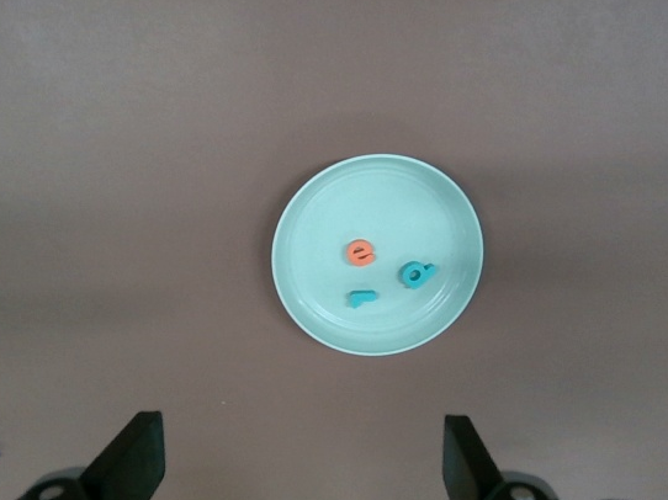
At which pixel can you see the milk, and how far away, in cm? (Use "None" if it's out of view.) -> None
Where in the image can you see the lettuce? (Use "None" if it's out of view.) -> None
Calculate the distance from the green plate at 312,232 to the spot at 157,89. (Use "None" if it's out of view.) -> About 18.5 cm.
